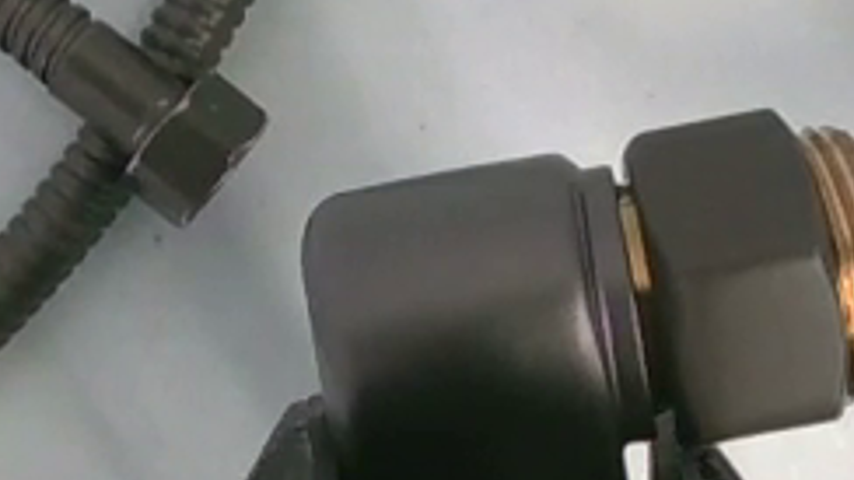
> how wide the hex nut at column 747, row 352 is? Report lengths in cm. Return JSON.
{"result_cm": 1.5}
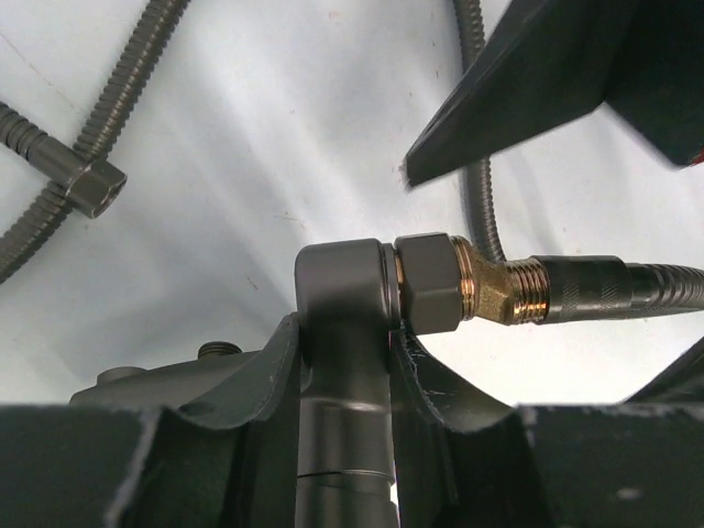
> how wide the dark hex nut at column 431, row 294 is? Report lengths in cm. Return JSON.
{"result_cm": 1.6}
